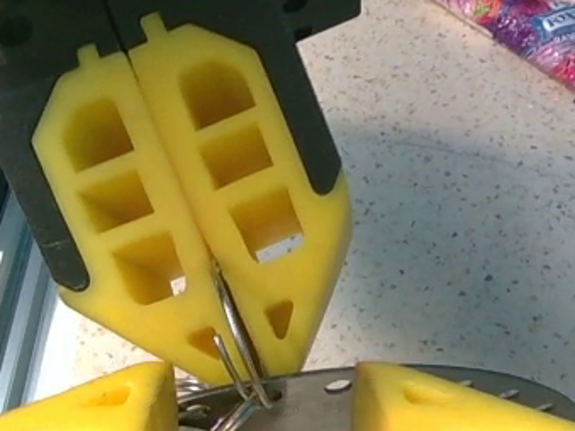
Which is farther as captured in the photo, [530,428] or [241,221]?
[241,221]

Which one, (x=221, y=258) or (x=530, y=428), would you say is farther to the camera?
(x=221, y=258)

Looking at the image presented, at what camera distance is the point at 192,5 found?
107mm

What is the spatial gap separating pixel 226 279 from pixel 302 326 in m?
0.015

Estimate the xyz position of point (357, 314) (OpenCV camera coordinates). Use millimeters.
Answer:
(31, 44, 308)

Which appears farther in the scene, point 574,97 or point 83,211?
point 574,97

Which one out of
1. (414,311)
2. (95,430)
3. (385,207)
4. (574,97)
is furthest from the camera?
(574,97)

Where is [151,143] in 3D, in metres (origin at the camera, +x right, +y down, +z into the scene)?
(-0.022, -0.012, 0.108)

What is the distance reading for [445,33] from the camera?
444 mm

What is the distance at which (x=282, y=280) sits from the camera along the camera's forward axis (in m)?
0.110

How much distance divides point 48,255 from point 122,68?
0.033m

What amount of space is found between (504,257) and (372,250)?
6.3 centimetres

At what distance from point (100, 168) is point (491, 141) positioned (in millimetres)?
306

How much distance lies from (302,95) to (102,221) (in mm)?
40

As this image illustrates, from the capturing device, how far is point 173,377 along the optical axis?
90 mm

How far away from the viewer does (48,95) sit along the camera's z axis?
10.8cm

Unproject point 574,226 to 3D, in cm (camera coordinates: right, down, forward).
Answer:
(14.2, 0.5, 33.7)

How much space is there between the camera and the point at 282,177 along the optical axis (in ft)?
0.355

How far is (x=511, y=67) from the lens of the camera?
41.8 cm

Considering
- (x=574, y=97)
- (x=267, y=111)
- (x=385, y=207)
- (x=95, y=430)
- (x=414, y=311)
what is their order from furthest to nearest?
(x=574, y=97)
(x=385, y=207)
(x=414, y=311)
(x=267, y=111)
(x=95, y=430)

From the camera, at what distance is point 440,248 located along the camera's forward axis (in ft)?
1.085

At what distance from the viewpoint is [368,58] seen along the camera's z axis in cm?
42.9

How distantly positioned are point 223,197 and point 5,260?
26.2 centimetres
